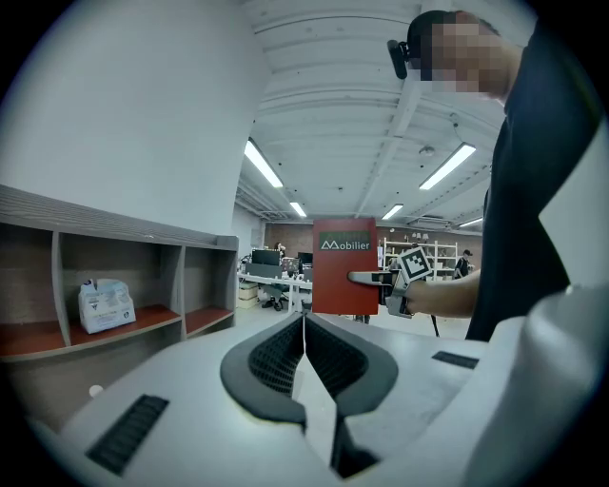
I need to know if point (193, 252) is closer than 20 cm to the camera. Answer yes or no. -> no
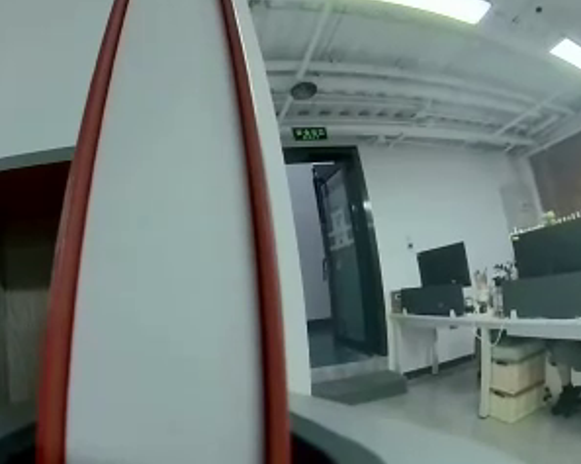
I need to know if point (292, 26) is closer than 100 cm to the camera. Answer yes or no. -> no
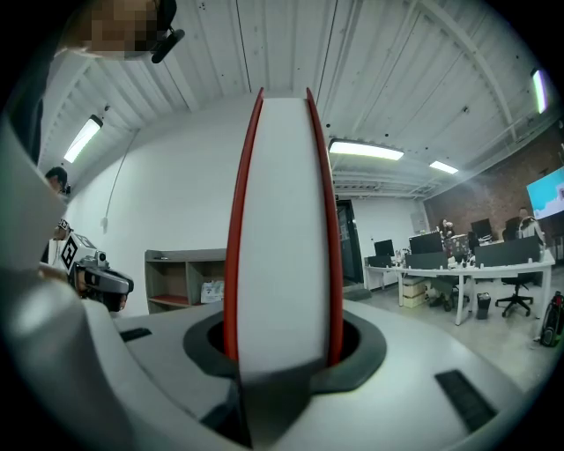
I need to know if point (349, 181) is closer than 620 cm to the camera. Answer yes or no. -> yes
